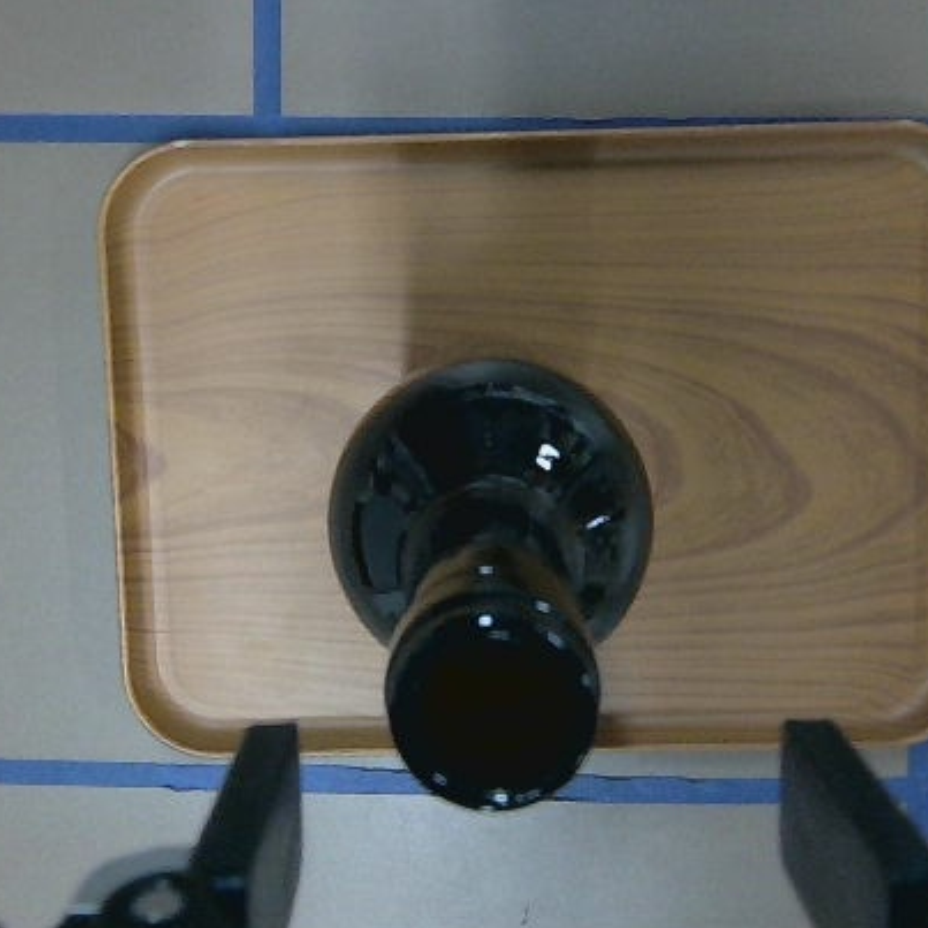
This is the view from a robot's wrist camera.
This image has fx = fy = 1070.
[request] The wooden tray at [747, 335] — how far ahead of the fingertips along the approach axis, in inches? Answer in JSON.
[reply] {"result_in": 9.0}
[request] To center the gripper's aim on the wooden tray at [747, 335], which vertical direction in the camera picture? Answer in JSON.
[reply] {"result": "up"}
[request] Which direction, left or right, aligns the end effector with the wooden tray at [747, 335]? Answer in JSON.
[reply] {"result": "right"}
